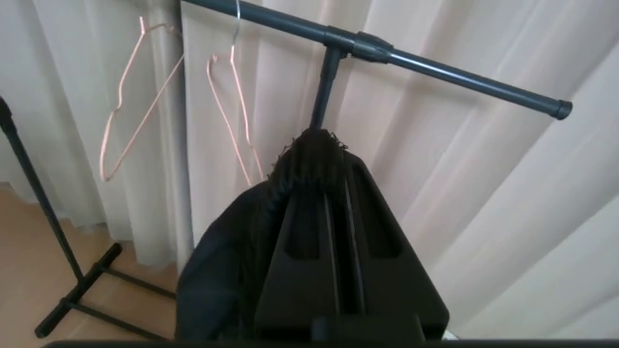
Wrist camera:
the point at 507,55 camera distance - 0.521m
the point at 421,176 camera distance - 0.713m
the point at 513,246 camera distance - 0.760m
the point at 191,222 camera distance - 1.042m
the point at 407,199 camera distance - 0.763m
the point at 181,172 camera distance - 0.936m
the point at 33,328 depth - 1.118m
